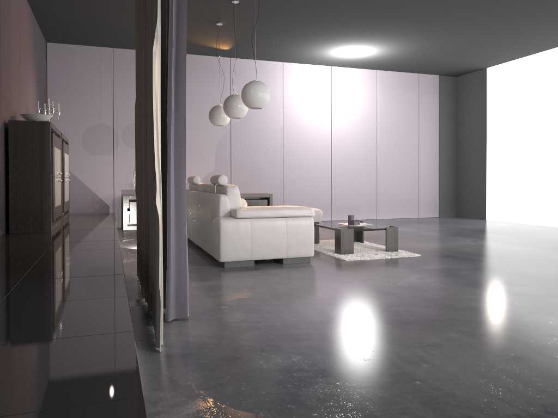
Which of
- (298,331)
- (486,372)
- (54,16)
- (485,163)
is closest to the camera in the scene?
(486,372)

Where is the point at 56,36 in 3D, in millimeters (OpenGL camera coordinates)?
(-3390, 2271, -7349)

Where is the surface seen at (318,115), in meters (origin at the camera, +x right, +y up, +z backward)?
(0.76, 1.35, -9.26)

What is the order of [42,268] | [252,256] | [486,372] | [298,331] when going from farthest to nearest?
[252,256]
[42,268]
[298,331]
[486,372]

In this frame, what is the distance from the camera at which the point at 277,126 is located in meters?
8.99

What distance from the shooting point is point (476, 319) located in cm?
278

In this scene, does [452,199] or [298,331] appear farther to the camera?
[452,199]

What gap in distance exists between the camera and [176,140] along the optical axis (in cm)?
271

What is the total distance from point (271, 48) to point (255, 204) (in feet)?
8.77

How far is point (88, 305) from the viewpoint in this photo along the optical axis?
6.38ft

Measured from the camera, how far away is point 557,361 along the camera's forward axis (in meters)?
2.13

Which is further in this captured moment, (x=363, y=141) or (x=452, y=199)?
(x=452, y=199)

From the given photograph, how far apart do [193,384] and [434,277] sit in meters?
2.60

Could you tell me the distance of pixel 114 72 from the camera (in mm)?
8029

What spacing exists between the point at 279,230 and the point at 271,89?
493cm

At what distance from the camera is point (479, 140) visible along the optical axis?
9.72 metres

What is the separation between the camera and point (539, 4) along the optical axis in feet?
19.8

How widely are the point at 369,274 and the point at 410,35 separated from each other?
4614 mm

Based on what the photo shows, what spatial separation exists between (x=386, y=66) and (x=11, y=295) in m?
8.39

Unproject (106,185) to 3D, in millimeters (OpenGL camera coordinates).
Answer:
(-2860, -2, -8004)

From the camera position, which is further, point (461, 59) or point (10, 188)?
point (461, 59)

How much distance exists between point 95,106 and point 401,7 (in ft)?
16.5

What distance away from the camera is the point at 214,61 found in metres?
8.58
